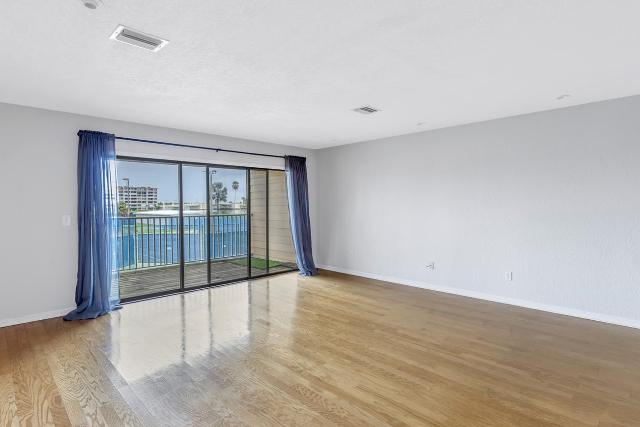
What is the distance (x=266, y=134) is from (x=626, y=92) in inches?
178

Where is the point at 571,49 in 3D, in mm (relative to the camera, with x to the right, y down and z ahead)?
(1893, -1229, 2540)

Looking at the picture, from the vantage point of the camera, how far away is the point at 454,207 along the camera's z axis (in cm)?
508

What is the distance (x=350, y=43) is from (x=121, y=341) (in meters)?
3.44

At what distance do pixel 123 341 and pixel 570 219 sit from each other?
17.1ft

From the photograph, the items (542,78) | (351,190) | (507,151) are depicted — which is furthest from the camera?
(351,190)

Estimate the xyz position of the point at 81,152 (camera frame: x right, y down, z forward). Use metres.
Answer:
(-2.94, -0.75, 4.14)

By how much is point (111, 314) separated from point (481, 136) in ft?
18.0

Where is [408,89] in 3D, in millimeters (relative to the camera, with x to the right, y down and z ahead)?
(882, -1241, 3373)

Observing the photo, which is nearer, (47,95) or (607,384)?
(607,384)

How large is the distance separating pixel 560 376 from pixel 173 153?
519cm

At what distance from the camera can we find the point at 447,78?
3.11 metres

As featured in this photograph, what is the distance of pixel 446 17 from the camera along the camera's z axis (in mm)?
2089

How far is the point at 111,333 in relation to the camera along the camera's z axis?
3.52m

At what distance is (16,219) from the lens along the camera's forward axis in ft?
12.4

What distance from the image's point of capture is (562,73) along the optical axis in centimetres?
300

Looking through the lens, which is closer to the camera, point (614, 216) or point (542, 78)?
point (542, 78)

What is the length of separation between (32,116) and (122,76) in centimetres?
182

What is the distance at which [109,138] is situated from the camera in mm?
4322

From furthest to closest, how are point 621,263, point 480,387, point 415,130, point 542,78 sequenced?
1. point 415,130
2. point 621,263
3. point 542,78
4. point 480,387

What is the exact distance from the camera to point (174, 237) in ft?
19.2

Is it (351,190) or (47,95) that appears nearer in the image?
(47,95)

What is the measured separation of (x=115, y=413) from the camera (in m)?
2.15
